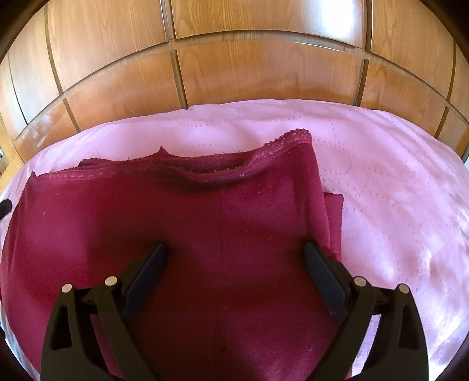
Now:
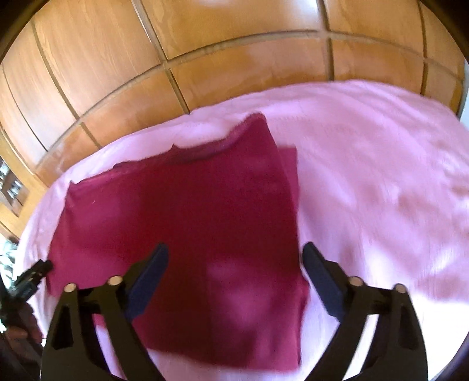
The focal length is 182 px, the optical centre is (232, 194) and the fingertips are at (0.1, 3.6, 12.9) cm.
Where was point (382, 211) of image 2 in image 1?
[421, 285]
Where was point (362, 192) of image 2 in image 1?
[404, 261]
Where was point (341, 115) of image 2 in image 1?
[377, 150]
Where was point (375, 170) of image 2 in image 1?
[413, 230]
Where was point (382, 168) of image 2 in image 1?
[418, 227]
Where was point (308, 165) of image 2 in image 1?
[352, 220]
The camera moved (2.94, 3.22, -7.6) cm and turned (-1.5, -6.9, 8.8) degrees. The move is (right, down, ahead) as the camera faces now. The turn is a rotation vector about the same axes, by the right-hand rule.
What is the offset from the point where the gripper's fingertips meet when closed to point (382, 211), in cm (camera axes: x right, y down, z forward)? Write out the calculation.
Same point in image 1: (421, 285)
Lens distortion: too large to triangulate
Estimated depth ≈ 13.7 cm
Right of the camera ≈ 15.3 cm
Down from the camera ≈ 1.8 cm
Offset = (right, down, depth) - fingertips = (15.3, 1.8, 13.7) - (0.1, 3.6, 12.9) = (15.2, -1.8, 0.8) cm
Between the fingers? no
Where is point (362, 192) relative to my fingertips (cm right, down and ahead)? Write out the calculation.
Same point in image 1: (404, 261)
Lens distortion: too large to triangulate
Estimated depth ≈ 15.4 cm
Right of the camera ≈ 13.6 cm
Down from the camera ≈ -0.1 cm
Offset = (right, down, depth) - fingertips = (13.6, -0.1, 15.4) - (0.1, 3.6, 12.9) = (13.5, -3.7, 2.5) cm
Between the fingers? no
